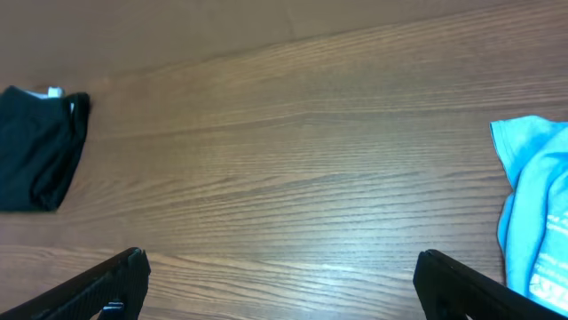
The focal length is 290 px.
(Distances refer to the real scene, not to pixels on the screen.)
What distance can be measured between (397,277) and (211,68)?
1.548ft

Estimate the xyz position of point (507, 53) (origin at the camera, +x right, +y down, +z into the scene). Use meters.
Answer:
(0.311, -0.144, 0.392)

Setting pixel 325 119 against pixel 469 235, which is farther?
pixel 325 119

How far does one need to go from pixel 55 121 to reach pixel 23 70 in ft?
0.68

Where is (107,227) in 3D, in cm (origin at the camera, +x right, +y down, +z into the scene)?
(-29.8, 11.8, 49.1)

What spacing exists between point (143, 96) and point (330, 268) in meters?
0.49

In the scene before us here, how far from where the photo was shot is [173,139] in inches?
20.45

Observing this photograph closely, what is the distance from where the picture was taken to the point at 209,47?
1.794ft

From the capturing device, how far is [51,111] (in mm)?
570

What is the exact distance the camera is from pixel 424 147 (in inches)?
14.96

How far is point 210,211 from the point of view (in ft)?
1.45

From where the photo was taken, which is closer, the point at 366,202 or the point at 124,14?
the point at 366,202

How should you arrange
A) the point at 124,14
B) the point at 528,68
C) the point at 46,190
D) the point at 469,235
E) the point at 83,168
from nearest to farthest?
the point at 469,235, the point at 528,68, the point at 124,14, the point at 46,190, the point at 83,168

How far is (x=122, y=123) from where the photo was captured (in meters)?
0.58

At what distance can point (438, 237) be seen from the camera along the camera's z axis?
1.101 feet

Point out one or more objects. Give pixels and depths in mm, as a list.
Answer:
- light-blue garment [532,221]: 288 mm

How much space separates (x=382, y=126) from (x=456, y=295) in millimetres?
358

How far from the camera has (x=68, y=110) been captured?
0.58 m
